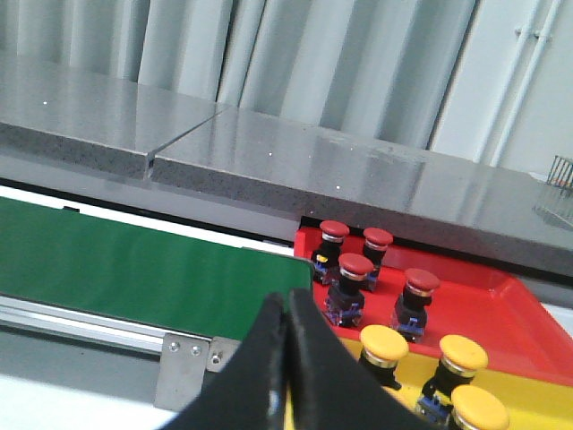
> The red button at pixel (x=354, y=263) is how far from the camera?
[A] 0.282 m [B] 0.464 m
B
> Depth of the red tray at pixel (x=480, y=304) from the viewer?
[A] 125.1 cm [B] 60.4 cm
B
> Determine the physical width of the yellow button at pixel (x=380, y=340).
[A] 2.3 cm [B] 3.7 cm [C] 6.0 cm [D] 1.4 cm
B
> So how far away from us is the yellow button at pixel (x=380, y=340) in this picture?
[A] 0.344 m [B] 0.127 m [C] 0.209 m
A
